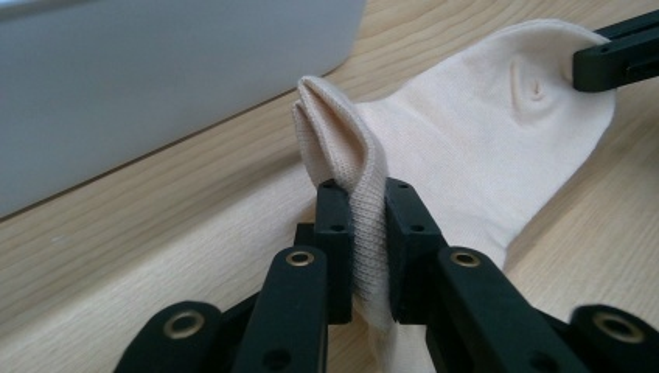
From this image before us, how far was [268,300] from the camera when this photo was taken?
61 millimetres

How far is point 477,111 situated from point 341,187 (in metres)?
0.103

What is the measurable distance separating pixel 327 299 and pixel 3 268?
0.429 ft

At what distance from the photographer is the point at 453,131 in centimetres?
16.0

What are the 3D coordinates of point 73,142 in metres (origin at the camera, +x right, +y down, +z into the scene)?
(-0.092, -0.016, 0.120)

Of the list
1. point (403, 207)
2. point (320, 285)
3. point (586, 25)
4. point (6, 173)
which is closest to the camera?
point (320, 285)

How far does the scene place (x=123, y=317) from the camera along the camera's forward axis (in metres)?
0.119

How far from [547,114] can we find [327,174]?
0.423ft

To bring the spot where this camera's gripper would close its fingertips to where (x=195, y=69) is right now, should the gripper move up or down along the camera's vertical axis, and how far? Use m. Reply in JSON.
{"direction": "up", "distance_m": 0.053}

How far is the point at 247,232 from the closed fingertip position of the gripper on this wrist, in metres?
0.053

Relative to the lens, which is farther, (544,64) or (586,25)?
(586,25)

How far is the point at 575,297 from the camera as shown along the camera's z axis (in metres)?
0.147

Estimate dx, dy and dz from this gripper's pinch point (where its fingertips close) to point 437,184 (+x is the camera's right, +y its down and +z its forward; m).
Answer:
(0.034, -0.009, 0.023)

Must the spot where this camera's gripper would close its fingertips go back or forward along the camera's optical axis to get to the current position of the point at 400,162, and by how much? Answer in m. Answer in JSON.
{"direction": "forward", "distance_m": 0.021}

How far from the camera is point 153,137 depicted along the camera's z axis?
0.143 meters

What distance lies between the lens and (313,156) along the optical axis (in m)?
0.120

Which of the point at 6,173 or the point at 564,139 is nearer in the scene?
the point at 6,173

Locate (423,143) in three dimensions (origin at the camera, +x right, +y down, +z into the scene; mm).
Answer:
(40, -19, 146)

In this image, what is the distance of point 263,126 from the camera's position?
17.2 centimetres

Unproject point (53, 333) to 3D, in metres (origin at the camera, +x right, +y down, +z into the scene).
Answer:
(-0.094, 0.050, 0.114)

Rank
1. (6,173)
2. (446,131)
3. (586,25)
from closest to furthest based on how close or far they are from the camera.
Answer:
1. (6,173)
2. (446,131)
3. (586,25)

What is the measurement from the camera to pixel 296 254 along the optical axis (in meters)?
0.074

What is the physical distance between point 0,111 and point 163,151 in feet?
0.203

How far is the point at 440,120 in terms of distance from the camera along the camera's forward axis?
15.9cm

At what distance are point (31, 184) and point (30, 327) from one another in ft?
0.164

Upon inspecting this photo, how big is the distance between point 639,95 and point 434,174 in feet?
0.668

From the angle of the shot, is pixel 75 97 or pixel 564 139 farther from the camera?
pixel 564 139
